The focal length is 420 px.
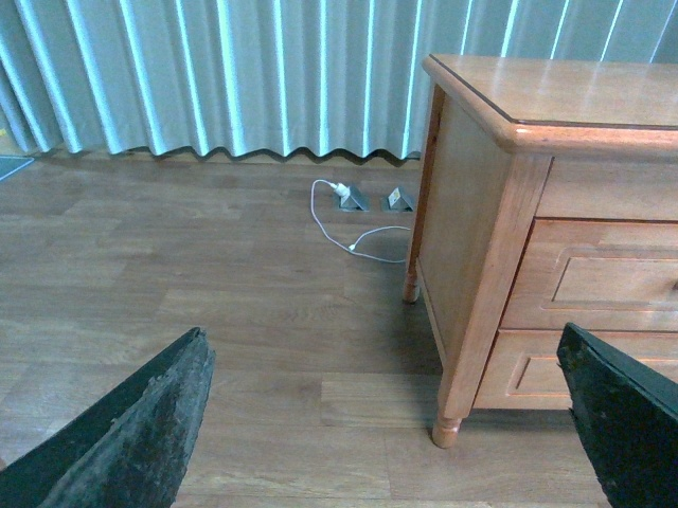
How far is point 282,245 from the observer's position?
1.16 meters

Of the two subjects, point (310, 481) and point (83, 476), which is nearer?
point (83, 476)

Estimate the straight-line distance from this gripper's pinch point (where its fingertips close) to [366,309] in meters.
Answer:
0.85

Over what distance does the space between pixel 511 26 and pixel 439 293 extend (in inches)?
44.68

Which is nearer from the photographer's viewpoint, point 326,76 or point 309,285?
point 309,285

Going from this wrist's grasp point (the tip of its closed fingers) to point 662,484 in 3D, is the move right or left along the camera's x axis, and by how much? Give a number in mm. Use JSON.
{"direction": "right", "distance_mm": 45}

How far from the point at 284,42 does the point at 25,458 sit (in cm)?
155.9

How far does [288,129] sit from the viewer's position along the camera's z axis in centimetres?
158.7

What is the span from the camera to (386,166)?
167.6cm

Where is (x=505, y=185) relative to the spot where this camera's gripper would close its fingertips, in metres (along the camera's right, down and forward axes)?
(0.148, -0.091, 0.293)

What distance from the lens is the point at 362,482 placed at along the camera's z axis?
0.62m

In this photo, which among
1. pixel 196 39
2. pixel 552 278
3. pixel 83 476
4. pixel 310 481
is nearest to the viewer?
pixel 83 476

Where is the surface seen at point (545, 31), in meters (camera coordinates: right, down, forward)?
(0.674, -0.749, 1.367)

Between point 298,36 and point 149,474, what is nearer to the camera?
point 149,474

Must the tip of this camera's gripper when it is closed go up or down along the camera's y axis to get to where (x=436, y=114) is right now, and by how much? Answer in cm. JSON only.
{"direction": "up", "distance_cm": 25.9}

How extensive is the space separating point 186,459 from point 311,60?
1.54 metres

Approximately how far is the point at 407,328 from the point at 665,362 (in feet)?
1.51

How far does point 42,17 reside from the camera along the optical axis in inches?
53.12

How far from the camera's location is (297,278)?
103.2 centimetres

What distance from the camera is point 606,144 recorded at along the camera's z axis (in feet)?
1.17

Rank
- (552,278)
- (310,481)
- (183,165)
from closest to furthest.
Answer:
(552,278) < (310,481) < (183,165)

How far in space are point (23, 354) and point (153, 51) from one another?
1083 millimetres

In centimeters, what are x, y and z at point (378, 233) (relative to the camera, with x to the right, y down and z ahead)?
(11.6, -7.9, 123.5)

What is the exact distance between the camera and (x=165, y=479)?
8.3 centimetres

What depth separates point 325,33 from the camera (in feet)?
4.60

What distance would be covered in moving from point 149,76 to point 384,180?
905 mm

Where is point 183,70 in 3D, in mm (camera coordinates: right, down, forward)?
(-532, -653, 1441)
